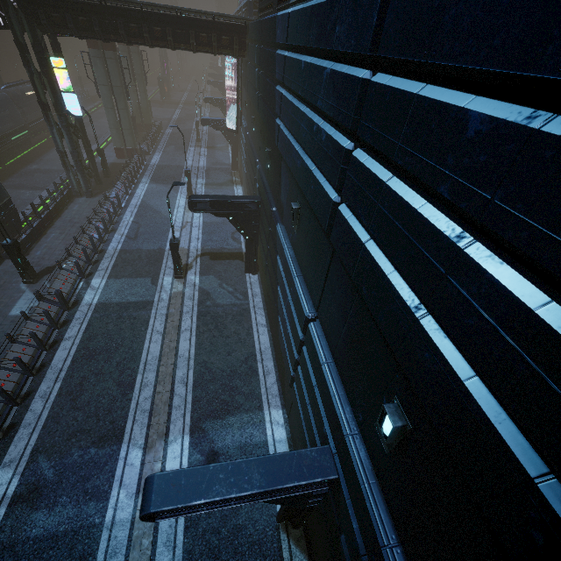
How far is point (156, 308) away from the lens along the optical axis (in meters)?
14.6

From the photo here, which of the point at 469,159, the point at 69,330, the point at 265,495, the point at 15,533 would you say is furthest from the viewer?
the point at 69,330

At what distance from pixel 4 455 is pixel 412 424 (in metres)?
12.7

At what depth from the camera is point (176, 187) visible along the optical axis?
1026 inches

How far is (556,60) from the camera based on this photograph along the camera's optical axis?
1.74 meters

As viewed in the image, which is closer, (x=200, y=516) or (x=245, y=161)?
(x=200, y=516)

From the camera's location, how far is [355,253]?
4.44 meters

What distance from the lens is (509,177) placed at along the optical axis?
2.04 m

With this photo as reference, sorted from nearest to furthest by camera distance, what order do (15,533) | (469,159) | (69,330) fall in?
(469,159), (15,533), (69,330)

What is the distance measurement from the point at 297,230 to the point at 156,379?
28.3 feet

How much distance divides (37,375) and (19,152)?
95.3 ft

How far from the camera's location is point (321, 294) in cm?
670

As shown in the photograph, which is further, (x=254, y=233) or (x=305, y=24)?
(x=254, y=233)

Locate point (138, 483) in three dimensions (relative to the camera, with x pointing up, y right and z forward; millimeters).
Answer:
(-6505, -4538, 8992)

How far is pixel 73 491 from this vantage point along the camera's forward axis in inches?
340

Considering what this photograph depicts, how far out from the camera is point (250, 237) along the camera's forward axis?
625 inches

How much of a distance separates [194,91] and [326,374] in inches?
3222

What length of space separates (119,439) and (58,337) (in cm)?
607

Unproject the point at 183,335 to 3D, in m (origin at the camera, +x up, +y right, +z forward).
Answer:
(-2.64, -4.67, 13.52)

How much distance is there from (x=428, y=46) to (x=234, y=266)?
52.2 feet

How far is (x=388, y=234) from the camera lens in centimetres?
354

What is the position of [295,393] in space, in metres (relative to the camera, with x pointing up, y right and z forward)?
(-3.46, 0.47, 8.62)

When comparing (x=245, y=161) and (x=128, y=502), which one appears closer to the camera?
(x=128, y=502)
